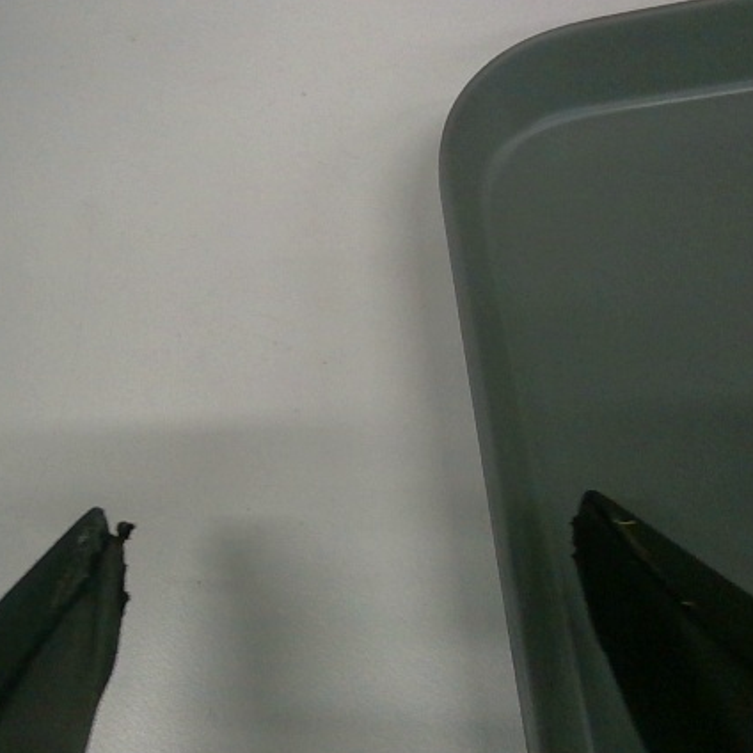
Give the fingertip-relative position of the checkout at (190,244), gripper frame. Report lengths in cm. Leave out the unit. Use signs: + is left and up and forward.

[2.7, 1.0, 8.0]

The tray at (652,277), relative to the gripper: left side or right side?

right

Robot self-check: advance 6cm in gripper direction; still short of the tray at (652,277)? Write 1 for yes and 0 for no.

0

